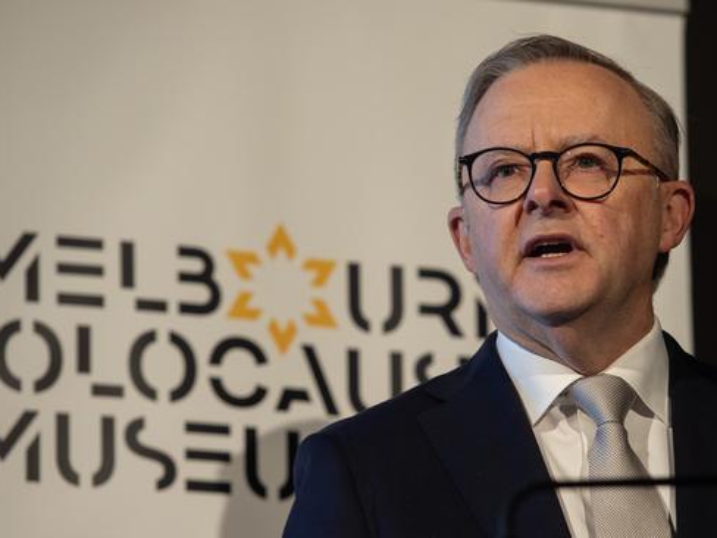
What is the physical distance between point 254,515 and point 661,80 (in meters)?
1.49

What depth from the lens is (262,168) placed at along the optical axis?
733cm

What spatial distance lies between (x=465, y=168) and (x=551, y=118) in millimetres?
179

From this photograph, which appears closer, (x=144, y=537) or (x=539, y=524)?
(x=539, y=524)

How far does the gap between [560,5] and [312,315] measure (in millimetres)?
1054

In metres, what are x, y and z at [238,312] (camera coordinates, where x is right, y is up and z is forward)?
(-0.21, -0.08, 7.15)

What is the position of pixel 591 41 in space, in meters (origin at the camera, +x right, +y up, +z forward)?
(0.46, 0.45, 7.95)

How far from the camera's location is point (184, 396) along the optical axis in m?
7.04

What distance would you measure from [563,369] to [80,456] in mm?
1278

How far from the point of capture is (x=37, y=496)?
6.74 metres

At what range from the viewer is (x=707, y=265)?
9.62 m

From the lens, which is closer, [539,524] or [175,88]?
[539,524]

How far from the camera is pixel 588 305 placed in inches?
227

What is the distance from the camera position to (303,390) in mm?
7220

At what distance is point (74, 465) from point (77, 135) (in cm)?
62

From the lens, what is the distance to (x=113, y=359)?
6.94 meters

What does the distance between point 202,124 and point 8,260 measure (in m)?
0.58

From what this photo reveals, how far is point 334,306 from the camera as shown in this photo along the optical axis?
732 cm

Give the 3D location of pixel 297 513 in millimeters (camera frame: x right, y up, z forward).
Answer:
(-84, -335, 5493)

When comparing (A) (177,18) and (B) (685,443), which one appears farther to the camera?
(A) (177,18)

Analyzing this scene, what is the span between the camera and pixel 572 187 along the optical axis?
580 centimetres
